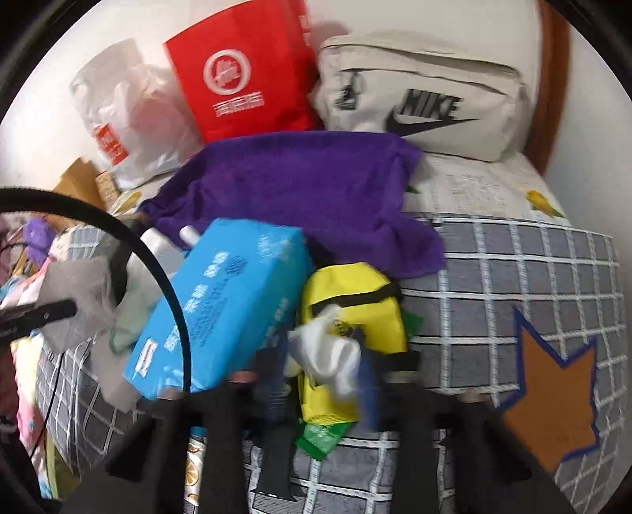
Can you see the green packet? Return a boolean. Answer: true
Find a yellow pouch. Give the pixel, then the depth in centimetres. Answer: (356, 293), 16 cm
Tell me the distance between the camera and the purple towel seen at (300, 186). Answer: Estimated at 28 cm.
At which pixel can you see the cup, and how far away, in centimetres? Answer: I'd need a view that shows the cup, and this one doesn't.
